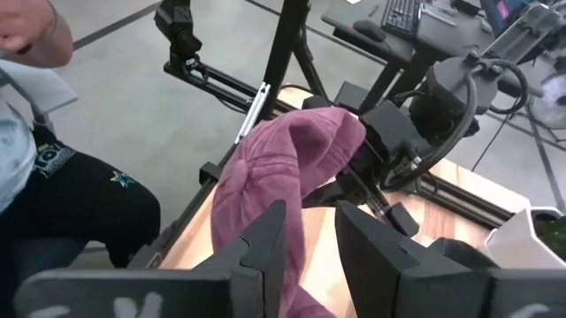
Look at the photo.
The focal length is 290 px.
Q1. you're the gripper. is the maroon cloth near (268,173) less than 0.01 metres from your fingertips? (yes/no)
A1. No.

